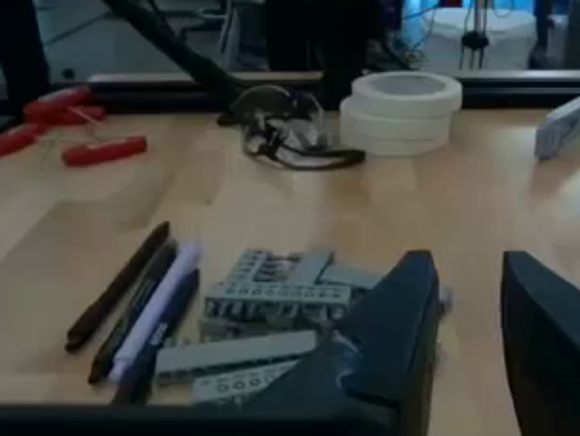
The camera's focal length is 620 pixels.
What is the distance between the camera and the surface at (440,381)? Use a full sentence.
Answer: From the look of it, the surface at (440,381) is 12.5 inches from the camera.
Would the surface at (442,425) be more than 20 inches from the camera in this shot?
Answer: no
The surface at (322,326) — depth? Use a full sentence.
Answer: The surface at (322,326) lies at roughly 13.9 inches from the camera.
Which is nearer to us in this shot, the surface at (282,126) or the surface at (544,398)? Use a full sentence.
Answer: For the surface at (282,126) versus the surface at (544,398), closer to the camera is the surface at (544,398).
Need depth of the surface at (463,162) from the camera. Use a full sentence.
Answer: Seen from the camera, the surface at (463,162) lies at a depth of 22.2 inches.
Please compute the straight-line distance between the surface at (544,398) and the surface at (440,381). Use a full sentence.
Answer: Measured point to point, the surface at (544,398) and the surface at (440,381) are 9.7 inches apart.
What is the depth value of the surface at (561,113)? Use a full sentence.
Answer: From where the picture was taken, the surface at (561,113) is about 22.8 inches away.
